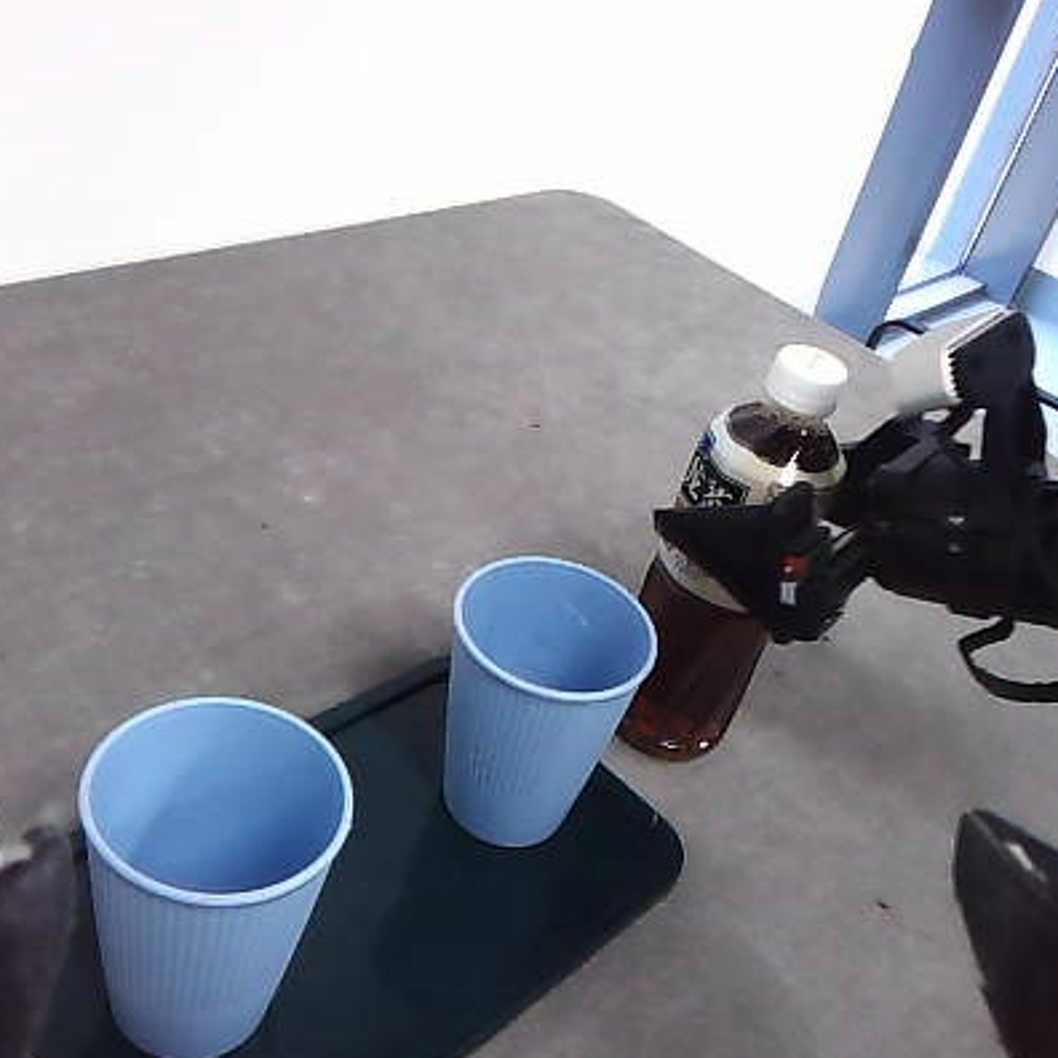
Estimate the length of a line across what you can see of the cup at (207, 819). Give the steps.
Physical size: about 11.7 cm
Edge pixels: (116, 1021), (260, 704)
Size in pixels = sqrt((260 - 116)^2 + (1021 - 704)^2) = 348 px
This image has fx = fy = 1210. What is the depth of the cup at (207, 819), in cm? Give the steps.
Depth = focal length * physical size / size in pixels = 1210 * 11.7 / 348 = 40.7 cm
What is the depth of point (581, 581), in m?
0.523
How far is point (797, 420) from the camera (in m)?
0.501
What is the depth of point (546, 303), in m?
0.986
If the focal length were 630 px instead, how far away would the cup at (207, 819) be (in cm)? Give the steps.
Depth = focal length * physical size / size in pixels = 630 * 11.7 / 348 = 21.2 cm
